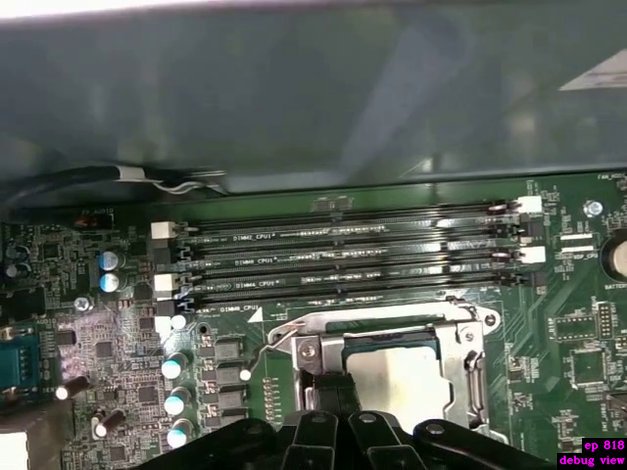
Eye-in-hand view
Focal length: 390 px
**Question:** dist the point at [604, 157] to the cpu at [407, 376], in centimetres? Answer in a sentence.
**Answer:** In the real scene, the point at [604, 157] and the cpu at [407, 376] are separated by 11.7 centimeters, point to point.

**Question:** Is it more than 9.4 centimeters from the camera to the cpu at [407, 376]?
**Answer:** yes

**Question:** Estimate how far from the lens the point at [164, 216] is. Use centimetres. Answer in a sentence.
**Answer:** The depth of the point at [164, 216] is 16.7 centimeters.

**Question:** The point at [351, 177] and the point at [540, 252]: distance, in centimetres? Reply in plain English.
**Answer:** Straight-line distance, the point at [351, 177] to the point at [540, 252]: 8.2 centimeters.

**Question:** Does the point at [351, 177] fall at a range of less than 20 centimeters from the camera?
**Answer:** yes

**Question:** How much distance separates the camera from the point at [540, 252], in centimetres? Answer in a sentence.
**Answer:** The camera sees the point at [540, 252] at a depth of 15.6 centimeters.

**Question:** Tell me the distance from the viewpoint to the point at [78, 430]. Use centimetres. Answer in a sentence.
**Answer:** The distance between the lens and the point at [78, 430] is 16.5 centimeters.

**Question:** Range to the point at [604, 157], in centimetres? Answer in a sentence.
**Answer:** The point at [604, 157] sits 15.0 centimeters from the camera.

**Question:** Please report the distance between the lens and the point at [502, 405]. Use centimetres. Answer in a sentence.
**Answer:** Seen from the camera, the point at [502, 405] lies at a depth of 17.3 centimeters.

